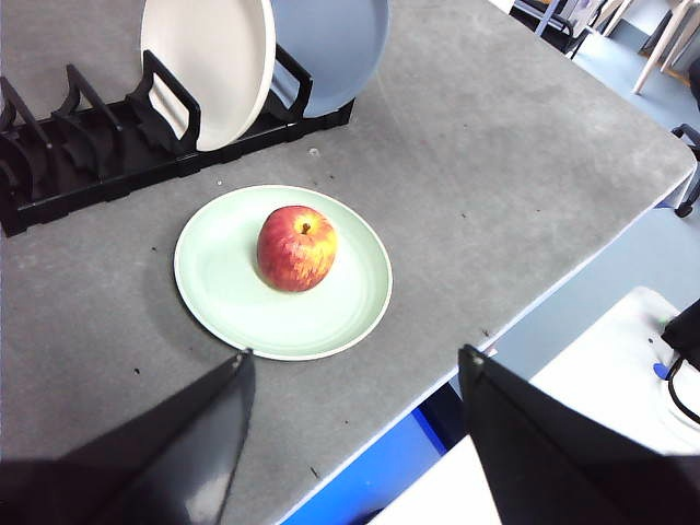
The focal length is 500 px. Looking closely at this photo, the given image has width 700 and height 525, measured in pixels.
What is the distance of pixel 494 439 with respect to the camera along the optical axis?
11.0 centimetres

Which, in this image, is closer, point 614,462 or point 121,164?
point 614,462

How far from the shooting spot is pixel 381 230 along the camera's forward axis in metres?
0.552

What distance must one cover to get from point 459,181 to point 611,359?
0.272 metres

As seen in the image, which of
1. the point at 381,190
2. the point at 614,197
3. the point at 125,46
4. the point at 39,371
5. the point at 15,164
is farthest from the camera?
the point at 614,197

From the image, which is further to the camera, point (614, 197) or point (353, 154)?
point (614, 197)

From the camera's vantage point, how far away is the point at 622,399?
1.609ft

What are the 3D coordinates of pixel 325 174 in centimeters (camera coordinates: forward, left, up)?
(58.4, 3.9, 10.4)

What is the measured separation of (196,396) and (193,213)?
0.428 metres

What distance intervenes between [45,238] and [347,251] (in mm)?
274

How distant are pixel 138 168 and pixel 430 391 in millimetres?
354

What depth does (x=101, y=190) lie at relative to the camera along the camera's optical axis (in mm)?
472

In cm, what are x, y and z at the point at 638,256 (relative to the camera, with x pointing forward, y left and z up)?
(192.2, -107.7, 2.5)

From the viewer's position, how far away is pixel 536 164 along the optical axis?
27.57 inches

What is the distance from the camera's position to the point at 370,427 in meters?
0.414

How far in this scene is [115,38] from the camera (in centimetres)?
63.7

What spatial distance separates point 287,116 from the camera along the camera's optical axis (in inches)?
23.21

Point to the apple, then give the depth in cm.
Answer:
(296,248), 42.3 cm
